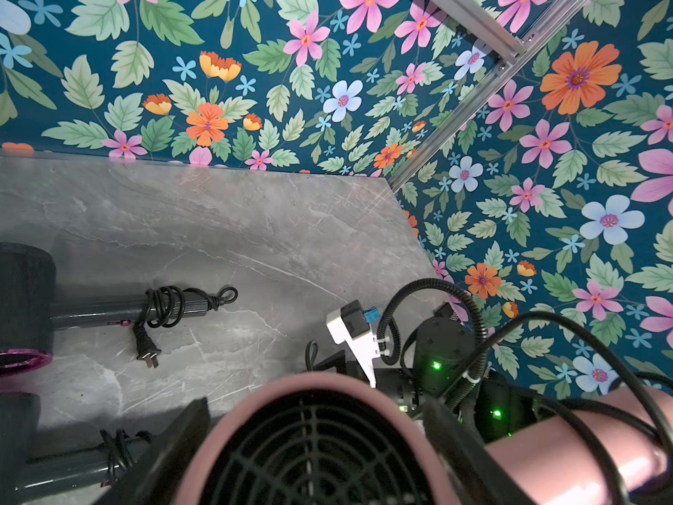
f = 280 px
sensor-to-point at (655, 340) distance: 56.4 cm
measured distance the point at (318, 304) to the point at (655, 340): 63.9 cm
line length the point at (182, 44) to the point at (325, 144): 33.3 cm
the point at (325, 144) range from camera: 65.1 cm
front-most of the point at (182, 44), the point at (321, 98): the point at (182, 44)
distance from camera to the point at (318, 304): 53.0 cm
